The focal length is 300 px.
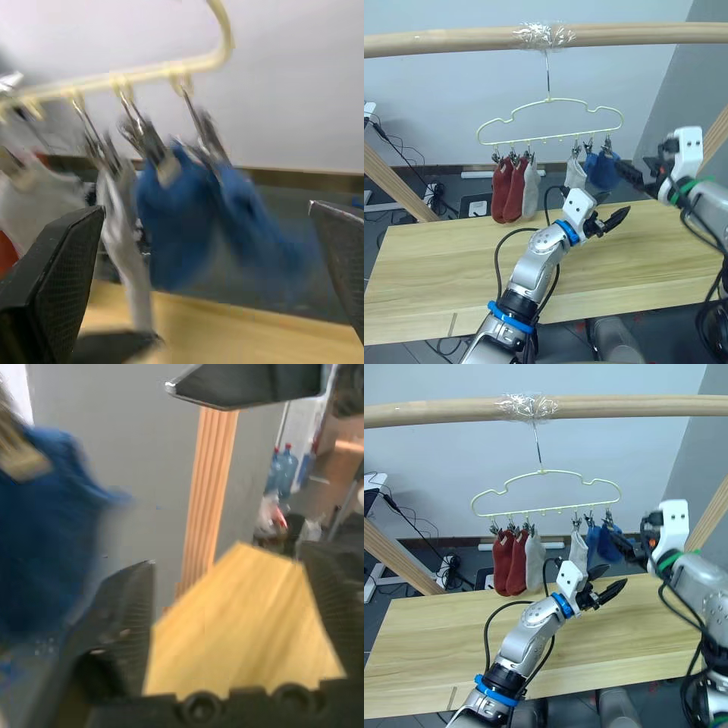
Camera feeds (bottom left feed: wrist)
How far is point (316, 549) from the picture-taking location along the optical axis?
3.68 inches

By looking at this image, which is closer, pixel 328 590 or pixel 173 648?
pixel 328 590

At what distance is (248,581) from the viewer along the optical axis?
0.41m

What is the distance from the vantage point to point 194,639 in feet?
1.09

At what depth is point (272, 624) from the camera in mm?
345

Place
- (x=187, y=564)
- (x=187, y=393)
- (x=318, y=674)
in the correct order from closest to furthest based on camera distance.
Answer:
(x=187, y=393), (x=318, y=674), (x=187, y=564)

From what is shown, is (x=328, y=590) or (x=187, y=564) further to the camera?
(x=187, y=564)

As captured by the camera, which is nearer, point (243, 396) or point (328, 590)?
point (328, 590)

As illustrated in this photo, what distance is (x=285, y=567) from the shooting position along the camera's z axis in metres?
0.43

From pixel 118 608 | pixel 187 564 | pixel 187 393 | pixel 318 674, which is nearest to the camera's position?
pixel 118 608

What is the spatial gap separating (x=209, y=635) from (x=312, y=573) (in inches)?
10.10

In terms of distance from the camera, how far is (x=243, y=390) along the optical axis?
5.28 inches

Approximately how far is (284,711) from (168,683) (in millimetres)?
258

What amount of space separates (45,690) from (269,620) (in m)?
0.32

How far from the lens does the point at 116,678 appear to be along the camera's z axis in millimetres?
74

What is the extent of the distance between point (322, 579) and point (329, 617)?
1.1cm

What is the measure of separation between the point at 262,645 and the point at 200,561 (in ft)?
0.53

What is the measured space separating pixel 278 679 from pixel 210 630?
89mm

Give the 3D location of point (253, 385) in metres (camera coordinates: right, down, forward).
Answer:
(0.033, -0.073, 0.133)

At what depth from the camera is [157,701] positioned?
0.06m

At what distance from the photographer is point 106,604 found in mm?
78

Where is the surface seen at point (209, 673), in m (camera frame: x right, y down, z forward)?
(0.027, 0.127, 0.296)

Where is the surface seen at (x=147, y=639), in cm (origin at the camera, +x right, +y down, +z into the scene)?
(-1.0, 2.7, 8.5)
